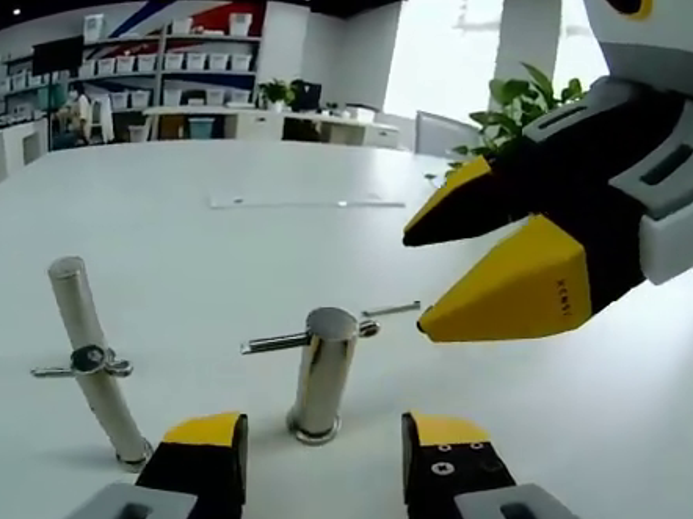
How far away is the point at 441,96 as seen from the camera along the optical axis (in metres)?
3.35

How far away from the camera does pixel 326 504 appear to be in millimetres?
110

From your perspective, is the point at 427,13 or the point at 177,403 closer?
the point at 177,403

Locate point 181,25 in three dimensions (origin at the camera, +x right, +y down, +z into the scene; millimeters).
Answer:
(-2331, -3506, 3578)

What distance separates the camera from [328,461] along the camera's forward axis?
12.9cm

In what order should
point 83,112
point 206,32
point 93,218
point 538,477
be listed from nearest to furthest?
point 538,477
point 93,218
point 83,112
point 206,32

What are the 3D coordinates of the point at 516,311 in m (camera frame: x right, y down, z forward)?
(0.045, 0.013, 0.079)

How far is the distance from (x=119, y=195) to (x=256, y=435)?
1.321 feet

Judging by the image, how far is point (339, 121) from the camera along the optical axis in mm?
3158

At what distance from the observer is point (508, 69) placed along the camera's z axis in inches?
93.82

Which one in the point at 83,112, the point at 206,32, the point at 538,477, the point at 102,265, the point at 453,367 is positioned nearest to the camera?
the point at 538,477

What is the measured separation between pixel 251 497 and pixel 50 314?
18.5cm

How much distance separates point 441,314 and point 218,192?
41.5 cm

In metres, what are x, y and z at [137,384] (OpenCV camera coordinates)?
(-0.108, 0.065, 0.139)

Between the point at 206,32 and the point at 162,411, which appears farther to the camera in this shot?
the point at 206,32

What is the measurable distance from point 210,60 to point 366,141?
2.85 m

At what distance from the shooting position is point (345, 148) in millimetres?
997

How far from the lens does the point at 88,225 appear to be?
28.5 centimetres

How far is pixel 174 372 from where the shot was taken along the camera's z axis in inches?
6.09

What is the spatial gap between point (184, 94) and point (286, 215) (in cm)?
483.3

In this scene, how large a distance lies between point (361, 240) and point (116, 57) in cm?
521.4

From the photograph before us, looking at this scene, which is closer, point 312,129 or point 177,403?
point 177,403

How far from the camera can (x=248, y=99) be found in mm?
4379
